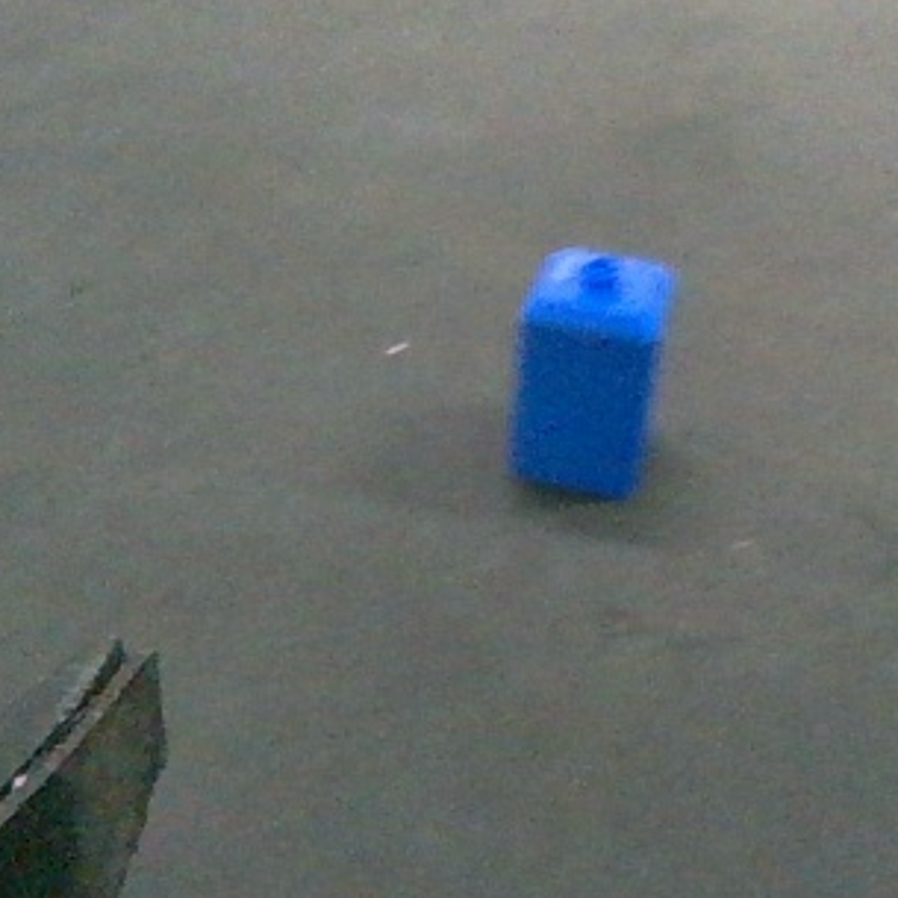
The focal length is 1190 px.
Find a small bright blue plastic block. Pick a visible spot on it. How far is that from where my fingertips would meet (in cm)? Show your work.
Where the fingertips would meet: pixel (648, 648), depth ≈ 10.0 cm
Small bright blue plastic block: pixel (596, 313), depth ≈ 38.1 cm
Forward = object depth − fingertip depth = 38.1 − 10.0 = 28.1 cm
Right of the fingertips ≈ 0.7 cm
Down from the fingertips ≈ -4.4 cm
Distance = √(forward² + right² + down²) = √(28.1² + 0.7² + (-4.4)²) = 28.5 cm
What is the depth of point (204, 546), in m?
0.384
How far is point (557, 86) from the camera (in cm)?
74.7
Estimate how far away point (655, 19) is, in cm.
88.1
